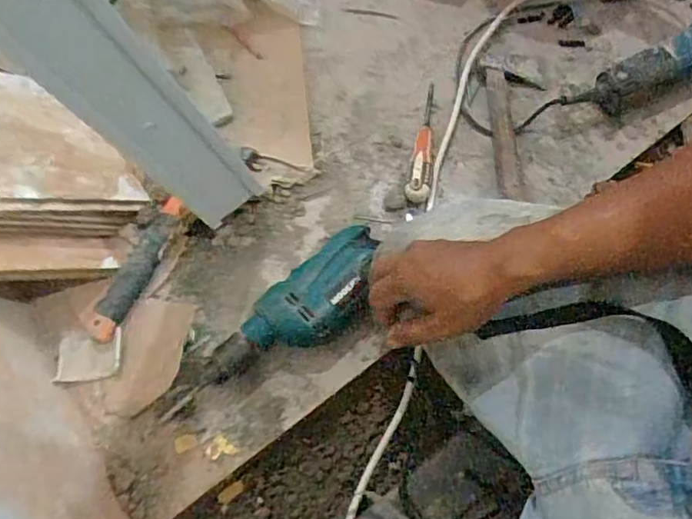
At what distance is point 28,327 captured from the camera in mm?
722

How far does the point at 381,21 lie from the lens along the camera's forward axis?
0.882 meters

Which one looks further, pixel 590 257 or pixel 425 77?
pixel 425 77

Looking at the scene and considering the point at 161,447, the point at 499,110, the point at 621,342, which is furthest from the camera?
the point at 499,110

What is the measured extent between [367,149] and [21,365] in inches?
18.73

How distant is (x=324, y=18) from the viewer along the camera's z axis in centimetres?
89.6

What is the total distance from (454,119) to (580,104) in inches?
6.78

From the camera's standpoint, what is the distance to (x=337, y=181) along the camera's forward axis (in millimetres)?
783

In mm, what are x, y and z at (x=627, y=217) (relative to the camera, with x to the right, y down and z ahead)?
(204, -31, 398)

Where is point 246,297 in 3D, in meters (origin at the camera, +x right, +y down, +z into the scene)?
(-0.119, 0.045, 0.739)

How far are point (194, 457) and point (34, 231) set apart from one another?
1.019 ft

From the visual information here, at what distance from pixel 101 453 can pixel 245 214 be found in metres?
0.313

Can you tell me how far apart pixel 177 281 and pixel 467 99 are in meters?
0.457

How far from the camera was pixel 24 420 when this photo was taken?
60.4cm

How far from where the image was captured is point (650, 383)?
385mm

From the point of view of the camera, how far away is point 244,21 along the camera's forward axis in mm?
878

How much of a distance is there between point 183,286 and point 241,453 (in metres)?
0.213

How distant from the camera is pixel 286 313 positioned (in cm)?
66.3

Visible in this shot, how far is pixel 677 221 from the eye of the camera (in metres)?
0.387

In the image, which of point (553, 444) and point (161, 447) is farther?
point (161, 447)

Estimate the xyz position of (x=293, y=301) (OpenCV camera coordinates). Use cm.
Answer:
(-5.7, 4.6, 66.7)

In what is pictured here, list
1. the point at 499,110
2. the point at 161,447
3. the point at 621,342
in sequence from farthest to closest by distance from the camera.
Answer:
the point at 499,110, the point at 161,447, the point at 621,342

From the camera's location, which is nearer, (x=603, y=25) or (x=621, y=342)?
(x=621, y=342)
